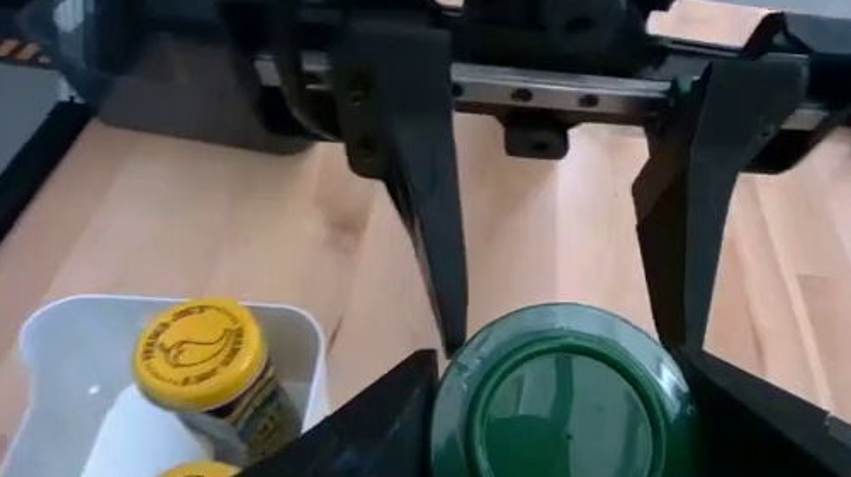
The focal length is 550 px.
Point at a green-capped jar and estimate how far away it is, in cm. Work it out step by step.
Position in the image: (566, 432)
Endpoints: (432, 446), (697, 446)
Span in pixels = 697 - 432 = 265 px
Physical span: about 4.2 cm
Depth = focal length * physical span / span in pixels = 550 * 4.2 / 265 = 8.7 cm
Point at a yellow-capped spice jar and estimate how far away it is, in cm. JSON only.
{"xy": [202, 369], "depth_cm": 21.5}
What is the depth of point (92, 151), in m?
0.416
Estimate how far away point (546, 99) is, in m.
0.163
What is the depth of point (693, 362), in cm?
9.5
